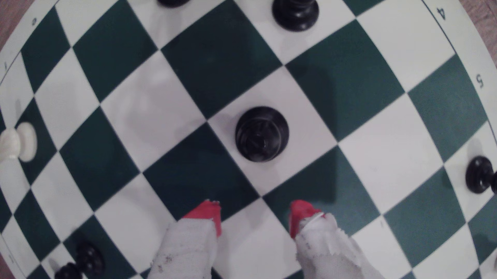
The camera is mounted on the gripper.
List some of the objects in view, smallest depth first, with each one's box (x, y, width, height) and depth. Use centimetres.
- black chess piece: [235, 107, 54, 55], 9.9 cm
- black chess piece: [465, 156, 32, 38], 11.3 cm
- white chess piece: [0, 122, 37, 40], 12.0 cm
- green and white chessboard: [0, 0, 497, 279], 12.6 cm

